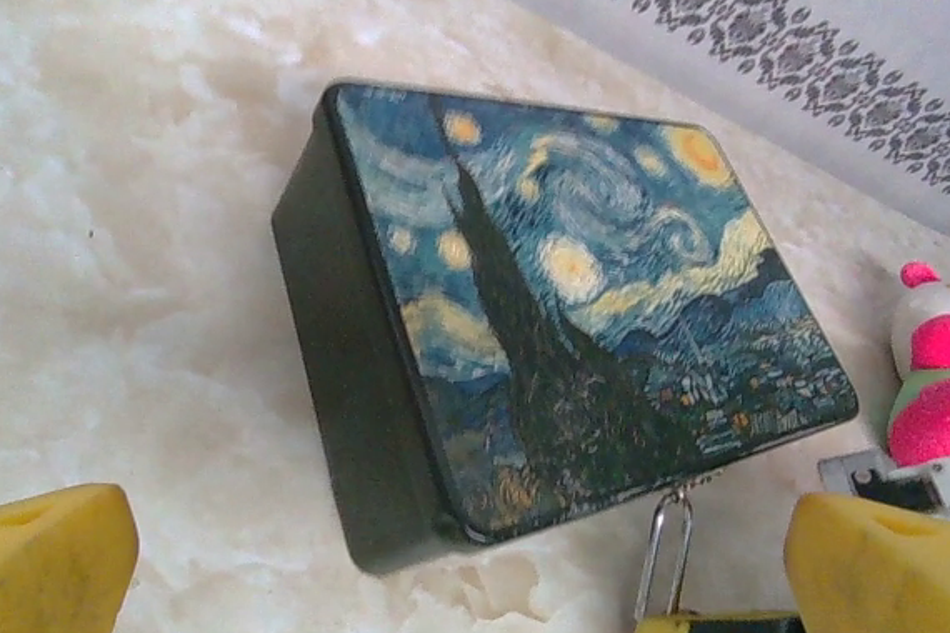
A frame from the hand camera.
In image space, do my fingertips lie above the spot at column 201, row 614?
yes
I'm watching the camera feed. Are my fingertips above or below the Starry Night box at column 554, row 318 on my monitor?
below
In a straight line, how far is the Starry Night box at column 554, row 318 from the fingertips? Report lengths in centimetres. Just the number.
16.0
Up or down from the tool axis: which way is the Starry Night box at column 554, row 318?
down
